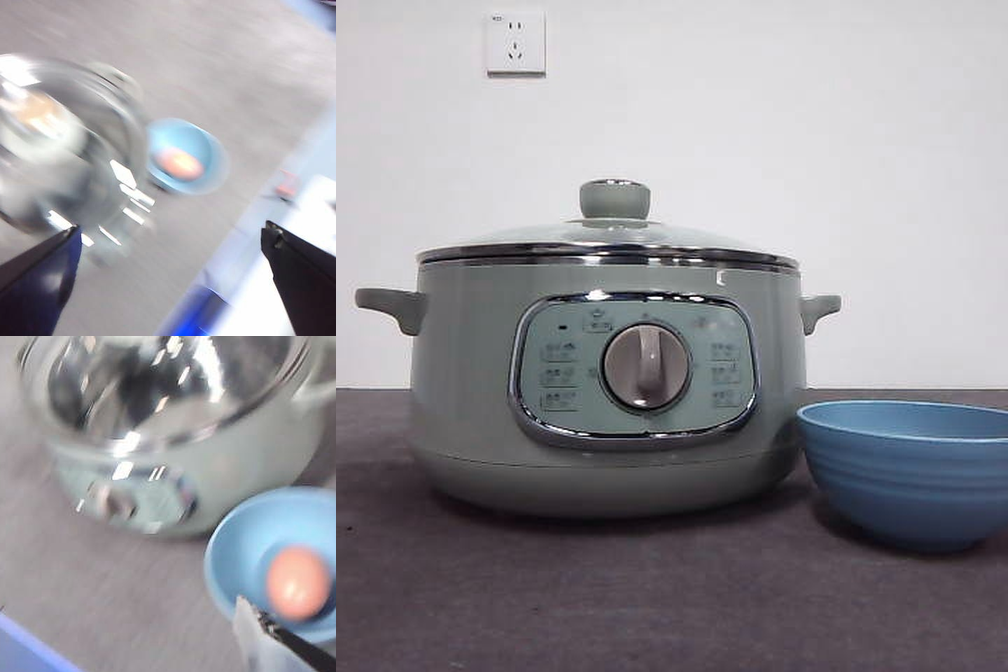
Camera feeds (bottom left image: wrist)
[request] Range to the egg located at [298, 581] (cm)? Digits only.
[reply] 36.2
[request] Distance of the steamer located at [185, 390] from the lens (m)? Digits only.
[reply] 0.501
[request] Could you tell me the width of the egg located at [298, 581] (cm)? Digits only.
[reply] 4.5
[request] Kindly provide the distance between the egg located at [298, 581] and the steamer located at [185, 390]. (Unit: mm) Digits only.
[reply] 229
